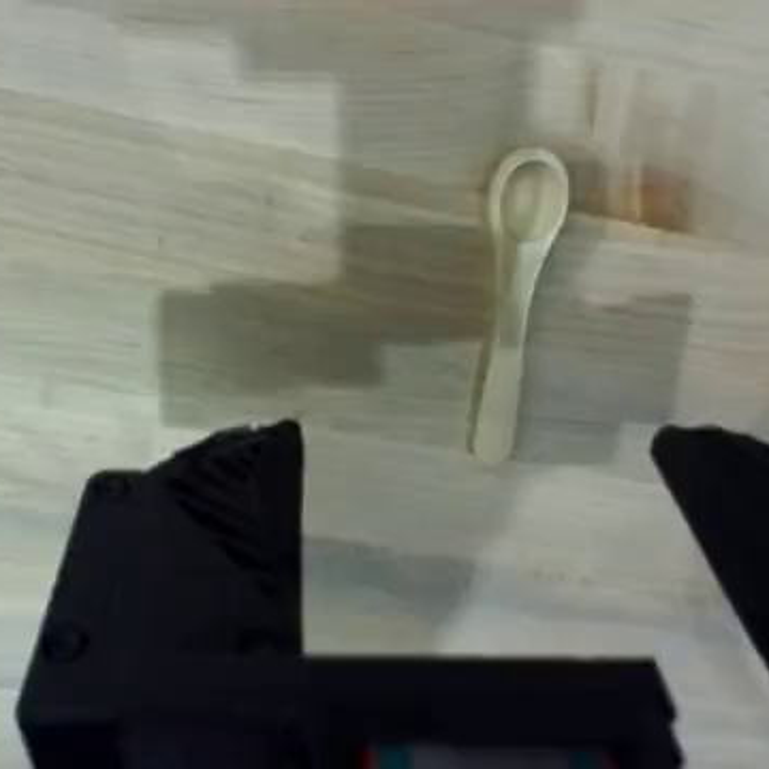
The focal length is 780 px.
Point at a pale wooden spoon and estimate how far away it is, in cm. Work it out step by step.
Pixel: (528, 193)
Opposite edges: (485, 461), (537, 147)
Size in the image = sqrt((537 - 485)**2 + (461 - 147)**2) = 318 px
Actual size ~ 11.1 cm
Depth = focal length * actual size / size in the image = 780 * 11.1 / 318 = 27.2 cm
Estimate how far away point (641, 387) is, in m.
0.281
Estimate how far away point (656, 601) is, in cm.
31.6
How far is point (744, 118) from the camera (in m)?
0.248
